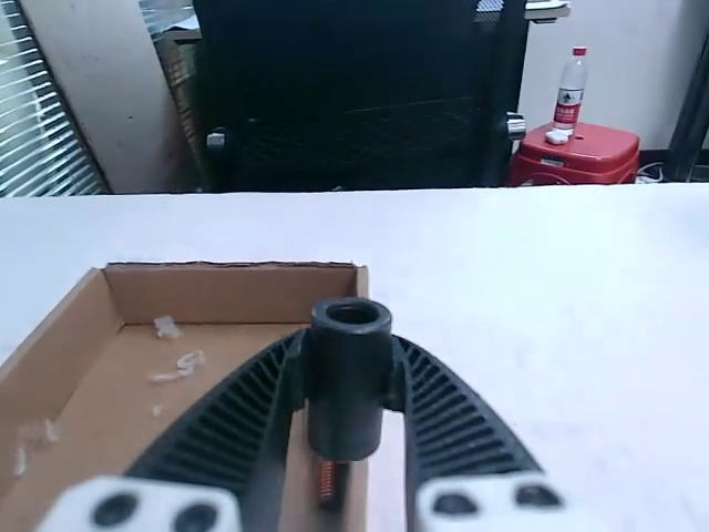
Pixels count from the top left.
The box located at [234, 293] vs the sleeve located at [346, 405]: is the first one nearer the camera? No
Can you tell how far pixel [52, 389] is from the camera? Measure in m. 0.255 m
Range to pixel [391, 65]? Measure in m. 0.765 m
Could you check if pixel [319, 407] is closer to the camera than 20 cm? Yes
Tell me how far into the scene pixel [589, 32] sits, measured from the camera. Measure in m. 1.786 m
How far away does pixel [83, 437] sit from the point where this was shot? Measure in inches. 9.7 in
